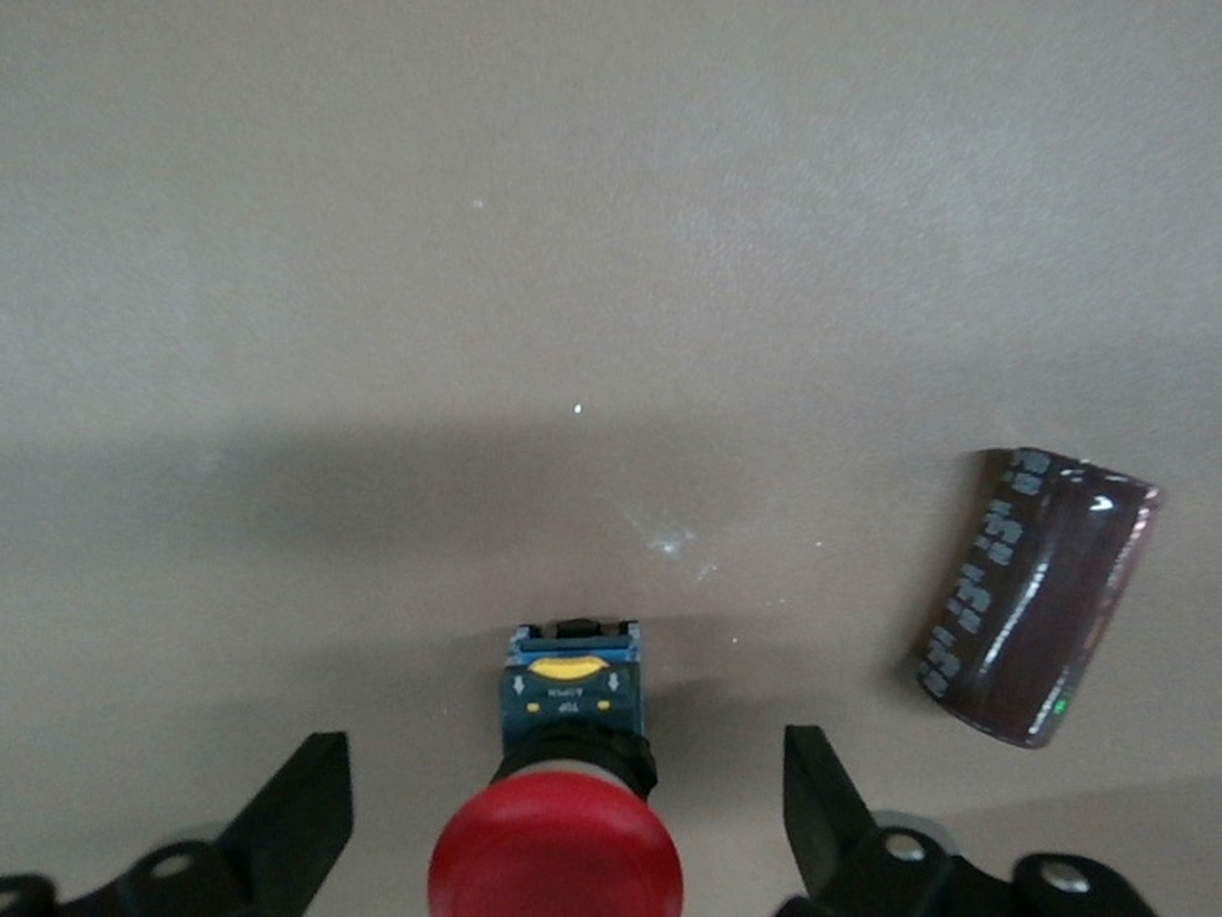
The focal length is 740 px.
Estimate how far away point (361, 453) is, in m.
0.177
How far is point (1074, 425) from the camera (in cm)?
17.8
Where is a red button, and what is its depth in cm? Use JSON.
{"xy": [556, 872], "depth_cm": 10.7}
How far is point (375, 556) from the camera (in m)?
0.181
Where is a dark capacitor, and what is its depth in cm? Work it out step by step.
Pixel: (1037, 593)
Edge pixels: (976, 727), (1092, 464)
Size in the image = √((1092 − 976)² + (727 − 464)²) = 287 px
Real size ≈ 6.3 cm
Depth = focal length × real size / size in the image = 740 × 6.3 / 287 = 16.2 cm
